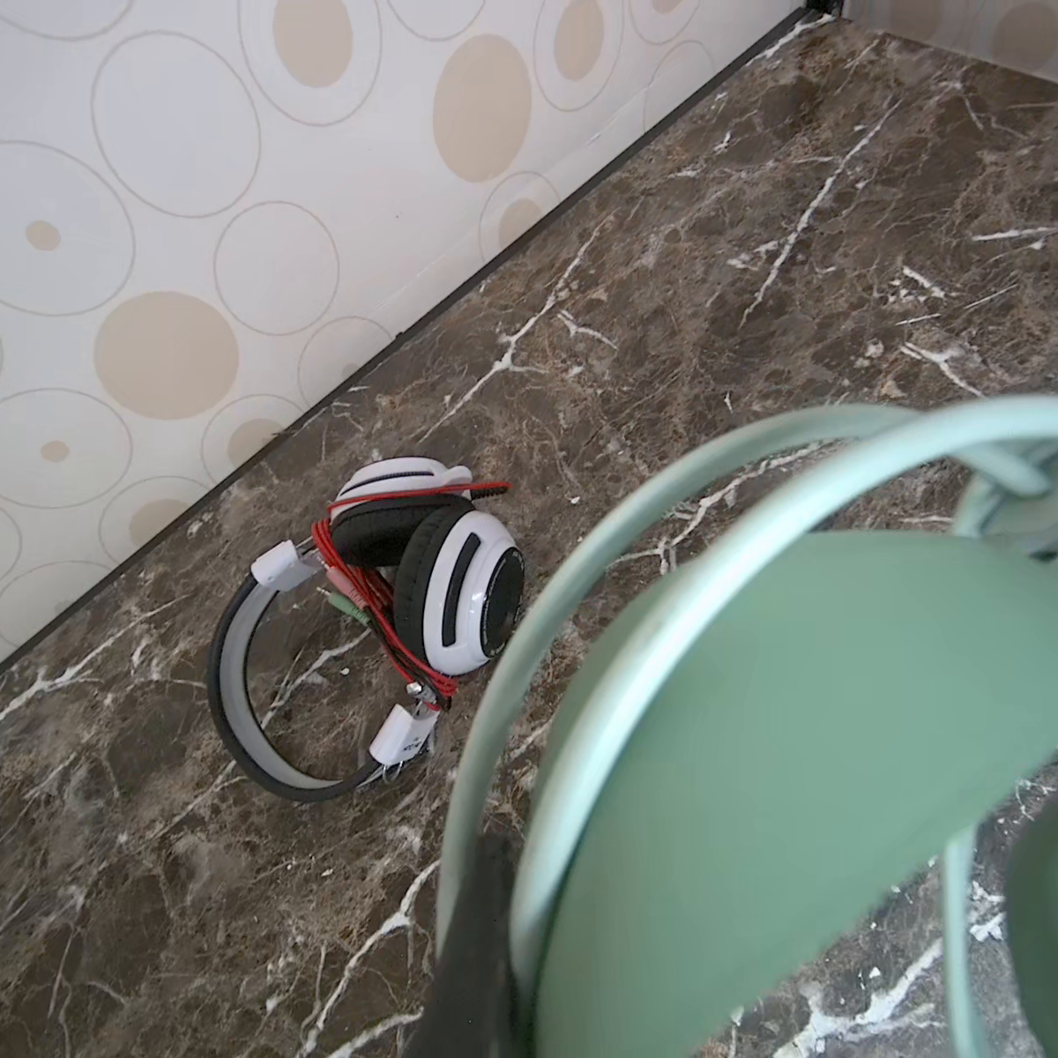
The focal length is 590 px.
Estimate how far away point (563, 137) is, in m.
0.59
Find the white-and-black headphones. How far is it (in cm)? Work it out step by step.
Position in the image: (402, 523)
Edges: (275, 547), (453, 691)
Span in the image = sqrt((453 - 275)**2 + (691 - 547)**2) = 229 px
Actual span ~ 15.4 cm
Distance = focal length * actual span / span in the image = 590 * 15.4 / 229 = 39.7 cm
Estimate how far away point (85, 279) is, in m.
0.42
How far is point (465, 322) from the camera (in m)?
0.55
